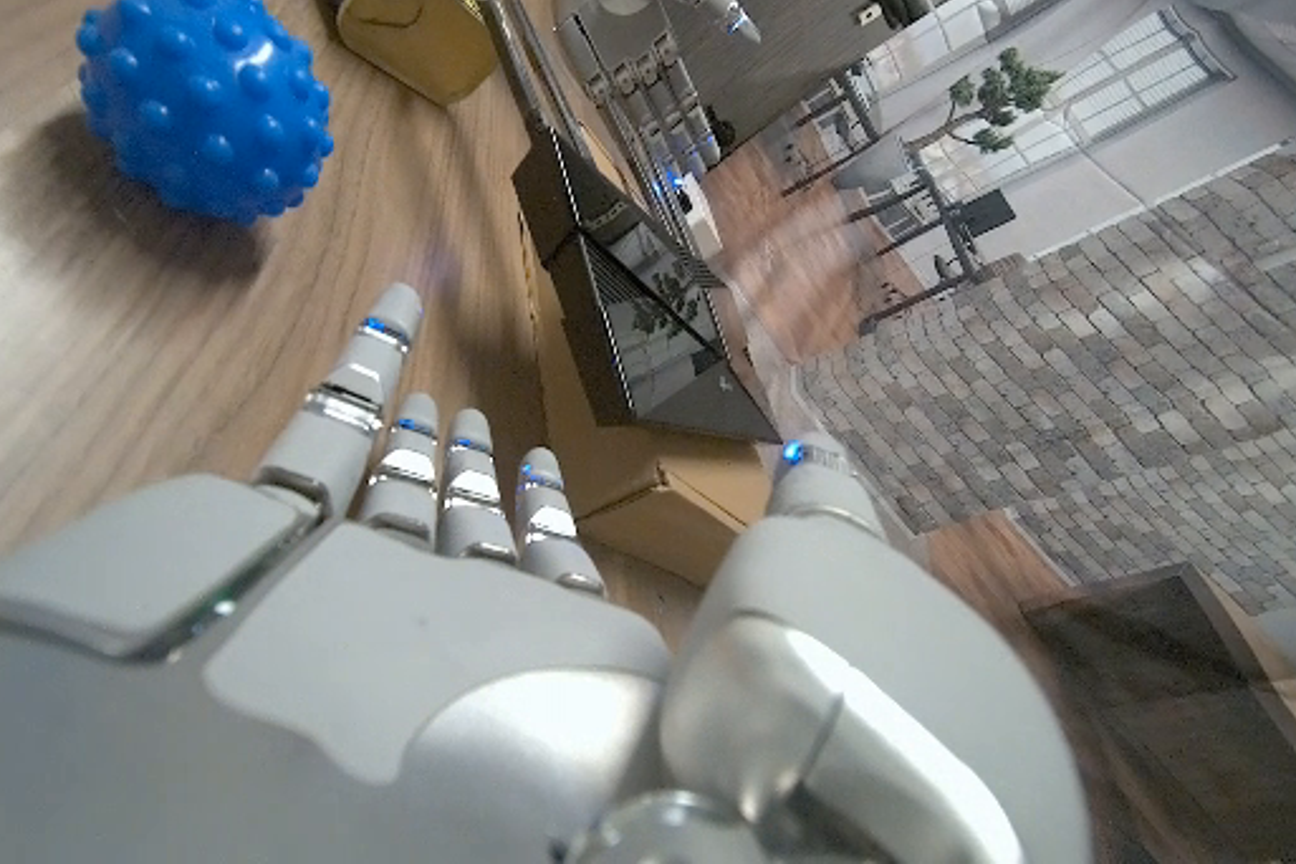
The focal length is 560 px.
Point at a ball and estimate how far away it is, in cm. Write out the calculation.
Position in the image: (203, 92)
Endpoints: (126, 174), (278, 23)
Apparent size = √((278 - 126)² + (174 - 23)²) = 214 px
Actual size ≈ 5.8 cm
Depth = focal length × actual size / apparent size = 560 × 5.8 / 214 = 15.2 cm
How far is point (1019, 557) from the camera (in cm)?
52.0
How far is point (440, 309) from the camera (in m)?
0.274
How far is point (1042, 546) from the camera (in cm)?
51.4
